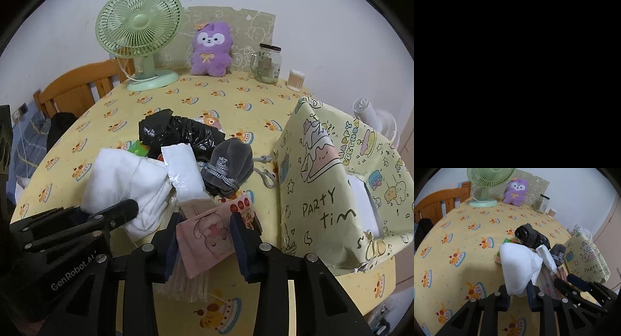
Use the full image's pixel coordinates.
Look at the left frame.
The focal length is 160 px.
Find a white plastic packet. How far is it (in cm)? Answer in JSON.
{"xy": [184, 171], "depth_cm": 14.1}
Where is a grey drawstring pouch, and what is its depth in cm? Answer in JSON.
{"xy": [229, 163], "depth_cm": 14.5}
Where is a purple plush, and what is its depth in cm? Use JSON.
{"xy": [211, 49], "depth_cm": 38.4}
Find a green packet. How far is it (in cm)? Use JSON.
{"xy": [140, 148], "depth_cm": 17.9}
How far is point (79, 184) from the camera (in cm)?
17.8
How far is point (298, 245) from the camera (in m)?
0.094
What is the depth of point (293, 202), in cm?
12.2
